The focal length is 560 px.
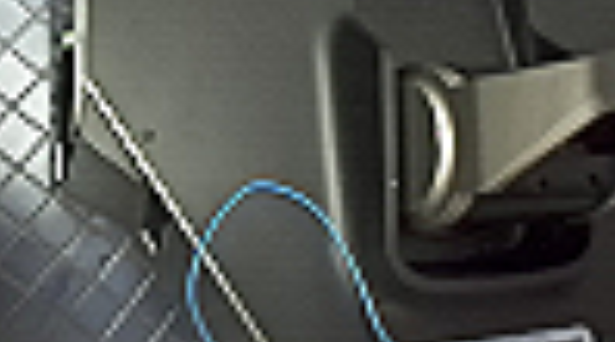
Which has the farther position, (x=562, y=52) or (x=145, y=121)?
(x=562, y=52)

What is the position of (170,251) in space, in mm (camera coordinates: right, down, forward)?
(-124, 73, 493)

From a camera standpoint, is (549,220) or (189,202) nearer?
(189,202)

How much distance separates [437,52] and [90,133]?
33.3cm

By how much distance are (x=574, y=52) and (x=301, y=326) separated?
39.0cm

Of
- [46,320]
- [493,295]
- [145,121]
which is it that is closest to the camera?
[145,121]

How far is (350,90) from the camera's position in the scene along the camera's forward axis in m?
0.447

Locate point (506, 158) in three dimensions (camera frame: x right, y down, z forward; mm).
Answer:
(121, -8, 357)

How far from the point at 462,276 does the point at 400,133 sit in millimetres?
127

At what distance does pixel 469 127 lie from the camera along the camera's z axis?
379mm

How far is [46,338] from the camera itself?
0.595m

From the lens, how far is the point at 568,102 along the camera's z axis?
0.326m

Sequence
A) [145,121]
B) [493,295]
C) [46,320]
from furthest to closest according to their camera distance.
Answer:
[46,320]
[493,295]
[145,121]

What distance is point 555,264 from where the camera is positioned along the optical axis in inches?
19.72

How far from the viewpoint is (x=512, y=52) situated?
22.96 inches

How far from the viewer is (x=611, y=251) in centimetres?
54.8

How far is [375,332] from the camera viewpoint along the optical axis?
1.447 ft

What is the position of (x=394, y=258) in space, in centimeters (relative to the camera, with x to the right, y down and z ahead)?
(6.4, 6.5, 42.7)

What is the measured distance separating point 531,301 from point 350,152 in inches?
8.30

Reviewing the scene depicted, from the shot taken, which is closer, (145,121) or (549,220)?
(145,121)

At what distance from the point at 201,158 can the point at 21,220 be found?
304 millimetres

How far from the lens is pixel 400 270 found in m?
0.427
